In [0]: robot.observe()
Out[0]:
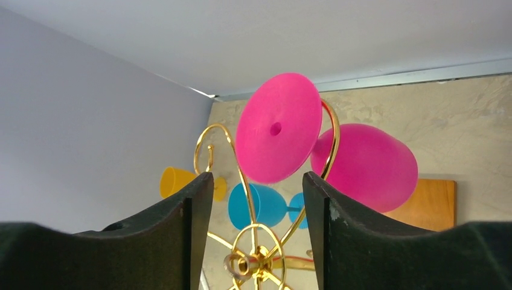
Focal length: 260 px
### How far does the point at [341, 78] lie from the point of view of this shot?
I'd estimate 556 millimetres.

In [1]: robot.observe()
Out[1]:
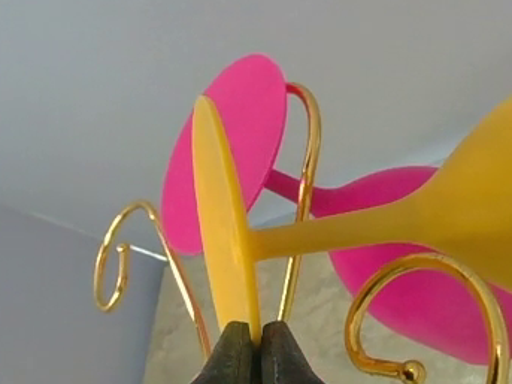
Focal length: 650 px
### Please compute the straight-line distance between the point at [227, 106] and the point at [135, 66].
I'd say 357 millimetres.

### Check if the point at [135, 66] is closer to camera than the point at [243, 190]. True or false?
False.

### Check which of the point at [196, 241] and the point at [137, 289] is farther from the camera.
The point at [137, 289], it's more distant.

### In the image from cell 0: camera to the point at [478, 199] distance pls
It's 354 millimetres away.

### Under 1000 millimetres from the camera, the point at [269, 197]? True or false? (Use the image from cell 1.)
True.

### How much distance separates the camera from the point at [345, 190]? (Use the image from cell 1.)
Roughly 263 millimetres.

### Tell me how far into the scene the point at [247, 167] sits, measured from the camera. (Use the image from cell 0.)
I'd say 180 millimetres.

